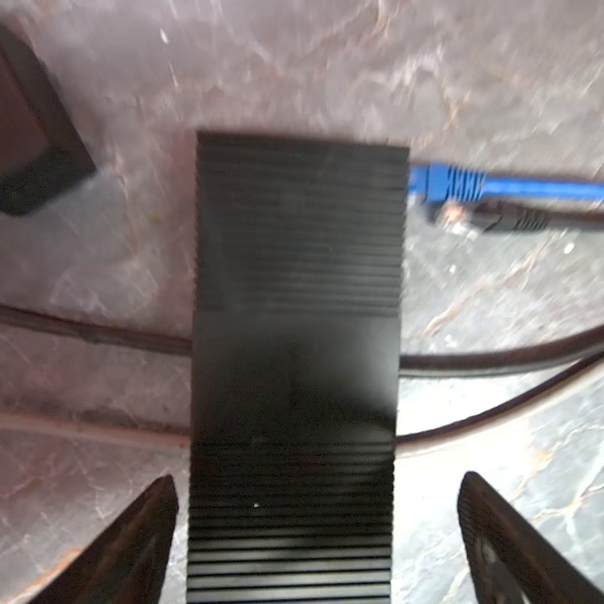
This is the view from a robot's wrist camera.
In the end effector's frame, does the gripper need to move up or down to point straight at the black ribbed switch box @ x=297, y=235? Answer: The gripper should go up.
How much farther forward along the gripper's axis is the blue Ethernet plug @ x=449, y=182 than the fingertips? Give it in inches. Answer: Roughly 3 in.
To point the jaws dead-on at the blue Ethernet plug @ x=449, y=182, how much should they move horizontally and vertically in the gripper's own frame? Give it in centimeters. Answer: You'd move 5 cm right and 7 cm up.
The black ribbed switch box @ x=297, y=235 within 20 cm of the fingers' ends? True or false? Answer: True
